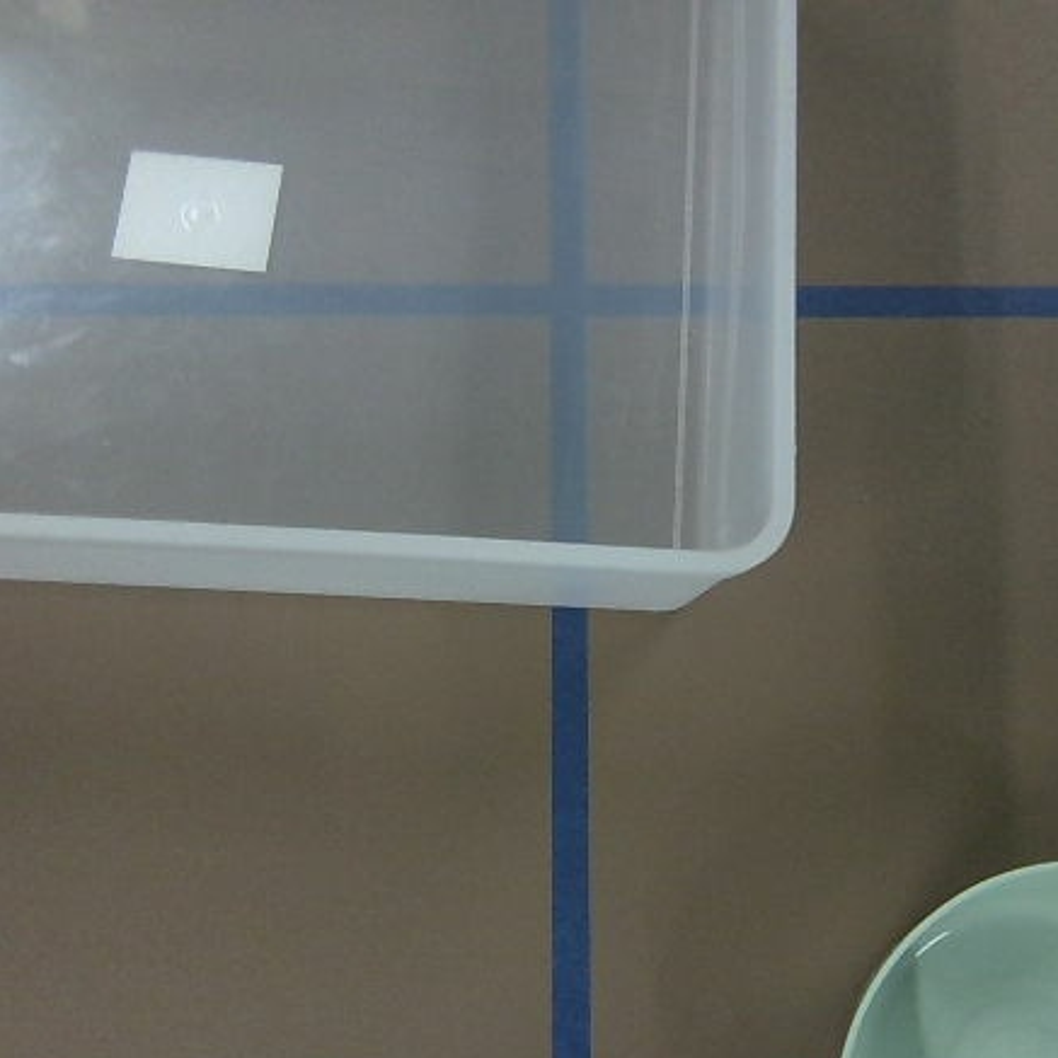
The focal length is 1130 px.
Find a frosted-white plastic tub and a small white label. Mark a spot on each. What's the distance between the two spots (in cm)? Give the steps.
Frosted-white plastic tub: at (499, 376), depth ~ 32.5 cm
Small white label: at (194, 211), depth ~ 33.0 cm
Gap in the image plane ~ 10.3 cm
Depth gap = 33.0 - 32.5 = 0.5 cm
Total distance = sqrt(gap in the image plane**2 + depth gap**2) = sqrt(10.3**2 + 0.5**2) = 10.3 cm
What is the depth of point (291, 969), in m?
0.29
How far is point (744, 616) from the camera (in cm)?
31.5
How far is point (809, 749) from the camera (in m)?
0.31
